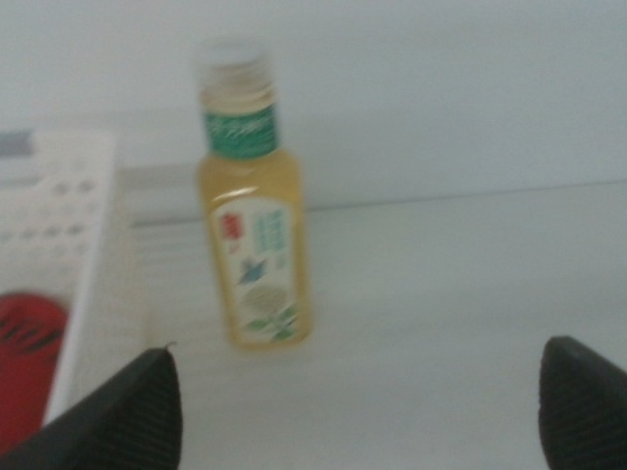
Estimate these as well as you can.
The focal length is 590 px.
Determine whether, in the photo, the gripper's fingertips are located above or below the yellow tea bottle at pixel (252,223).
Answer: below
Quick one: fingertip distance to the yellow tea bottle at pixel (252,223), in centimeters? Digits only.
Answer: 22.0
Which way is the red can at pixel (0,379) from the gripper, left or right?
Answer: left
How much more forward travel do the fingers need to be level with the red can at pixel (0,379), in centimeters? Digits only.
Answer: 16.1
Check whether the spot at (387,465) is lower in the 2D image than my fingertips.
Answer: yes
